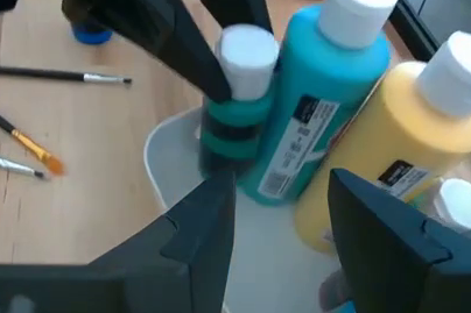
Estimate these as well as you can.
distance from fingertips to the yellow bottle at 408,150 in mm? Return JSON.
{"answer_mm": 71}

